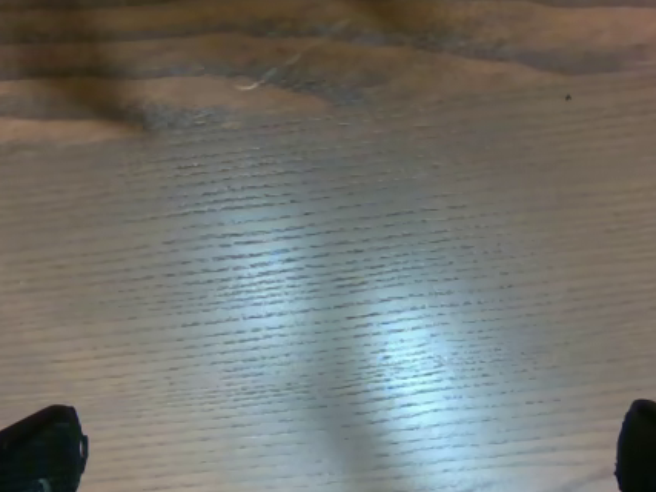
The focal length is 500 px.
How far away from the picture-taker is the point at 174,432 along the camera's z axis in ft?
0.674

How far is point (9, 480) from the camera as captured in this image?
68 millimetres

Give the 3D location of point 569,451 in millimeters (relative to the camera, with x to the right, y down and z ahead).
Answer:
(114, 97, 234)

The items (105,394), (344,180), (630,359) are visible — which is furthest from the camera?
(630,359)

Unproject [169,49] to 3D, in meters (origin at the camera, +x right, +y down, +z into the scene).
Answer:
(-0.048, -0.059, 0.151)

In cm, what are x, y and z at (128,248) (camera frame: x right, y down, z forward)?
(-7.0, 0.1, 17.3)

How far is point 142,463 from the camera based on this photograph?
0.210 meters

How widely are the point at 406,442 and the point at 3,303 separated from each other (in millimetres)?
172

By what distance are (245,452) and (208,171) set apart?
12.4 cm

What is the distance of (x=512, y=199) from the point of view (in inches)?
7.14

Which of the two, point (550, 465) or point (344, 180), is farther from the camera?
point (550, 465)

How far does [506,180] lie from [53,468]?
15.8 centimetres

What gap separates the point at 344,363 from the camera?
7.90 inches

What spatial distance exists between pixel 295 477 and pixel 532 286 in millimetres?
132

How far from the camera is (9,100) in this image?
0.151m

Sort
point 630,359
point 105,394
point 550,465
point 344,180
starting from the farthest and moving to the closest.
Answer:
point 550,465 > point 630,359 > point 105,394 > point 344,180

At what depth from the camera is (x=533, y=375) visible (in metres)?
0.214

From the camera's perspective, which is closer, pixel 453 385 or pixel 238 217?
pixel 238 217

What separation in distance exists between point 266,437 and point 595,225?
0.157 m

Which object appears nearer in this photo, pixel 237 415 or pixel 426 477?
pixel 237 415

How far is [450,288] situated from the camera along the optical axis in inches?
7.59

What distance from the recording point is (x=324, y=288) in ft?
0.614

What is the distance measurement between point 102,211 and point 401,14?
0.380ft
